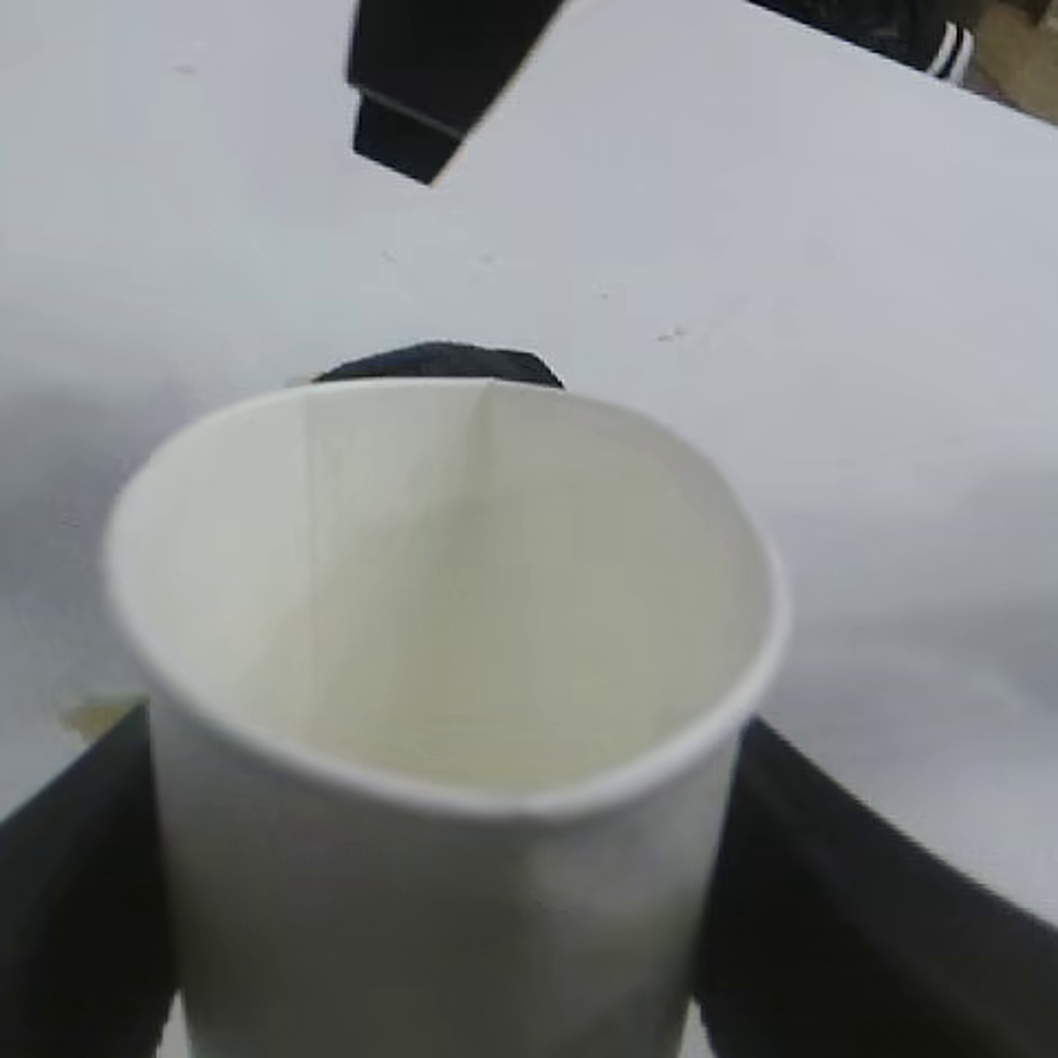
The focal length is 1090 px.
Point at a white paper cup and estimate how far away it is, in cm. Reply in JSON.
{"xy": [455, 880], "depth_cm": 7.6}
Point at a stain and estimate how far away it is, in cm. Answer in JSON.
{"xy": [82, 721], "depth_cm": 30.3}
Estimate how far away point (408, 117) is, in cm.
22.6
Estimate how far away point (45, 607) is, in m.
0.318
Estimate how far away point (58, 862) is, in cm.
8.0
